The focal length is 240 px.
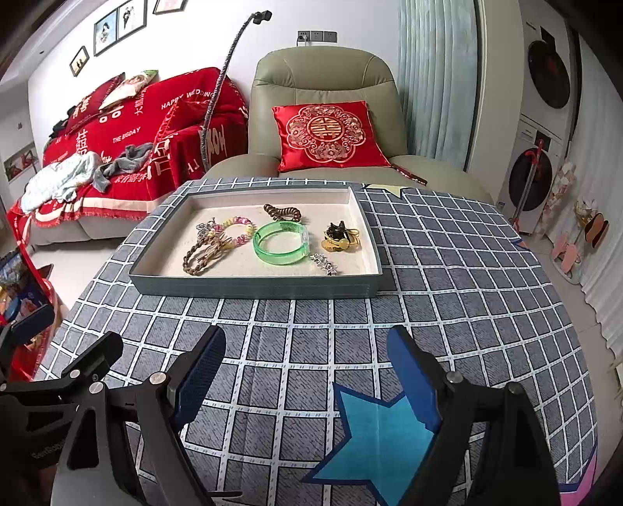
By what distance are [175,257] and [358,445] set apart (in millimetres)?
310

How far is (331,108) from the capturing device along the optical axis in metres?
0.853

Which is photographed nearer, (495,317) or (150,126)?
(495,317)

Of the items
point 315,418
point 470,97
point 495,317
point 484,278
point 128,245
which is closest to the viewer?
point 315,418

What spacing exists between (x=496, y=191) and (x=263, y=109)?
4.008ft

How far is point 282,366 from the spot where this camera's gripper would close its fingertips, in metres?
0.086

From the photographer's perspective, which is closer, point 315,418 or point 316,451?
point 316,451

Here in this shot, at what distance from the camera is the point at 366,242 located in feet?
0.952

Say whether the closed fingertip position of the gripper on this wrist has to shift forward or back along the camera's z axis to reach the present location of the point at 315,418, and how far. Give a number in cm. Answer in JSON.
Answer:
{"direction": "forward", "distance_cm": 3.2}

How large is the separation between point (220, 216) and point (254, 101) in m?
0.930

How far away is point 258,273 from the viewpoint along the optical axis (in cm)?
27.7

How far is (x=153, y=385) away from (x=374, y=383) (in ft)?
0.565

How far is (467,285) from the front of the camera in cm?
25.8

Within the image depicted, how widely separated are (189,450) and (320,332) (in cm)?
16.3

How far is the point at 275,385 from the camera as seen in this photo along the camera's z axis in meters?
0.183

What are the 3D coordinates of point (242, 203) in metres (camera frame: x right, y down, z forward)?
(-0.109, -0.108, 0.400)

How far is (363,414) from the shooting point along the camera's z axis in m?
0.161

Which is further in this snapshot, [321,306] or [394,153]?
[394,153]

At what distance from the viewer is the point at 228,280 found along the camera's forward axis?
0.757ft

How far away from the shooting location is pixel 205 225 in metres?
0.345

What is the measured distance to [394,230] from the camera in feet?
1.136

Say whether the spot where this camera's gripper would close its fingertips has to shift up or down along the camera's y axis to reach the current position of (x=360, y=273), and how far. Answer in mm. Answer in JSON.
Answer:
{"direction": "up", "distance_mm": 28}

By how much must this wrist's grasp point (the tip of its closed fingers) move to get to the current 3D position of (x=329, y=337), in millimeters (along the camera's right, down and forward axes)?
(22, 30, 88)

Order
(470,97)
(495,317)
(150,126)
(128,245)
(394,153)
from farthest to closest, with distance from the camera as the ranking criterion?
(150,126), (394,153), (470,97), (128,245), (495,317)

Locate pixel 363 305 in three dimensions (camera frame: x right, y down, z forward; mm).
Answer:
(62, 42, 244)

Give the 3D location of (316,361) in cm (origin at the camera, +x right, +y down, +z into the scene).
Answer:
(1.0, 8.4, 20.0)

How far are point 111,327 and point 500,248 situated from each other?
1.957 ft
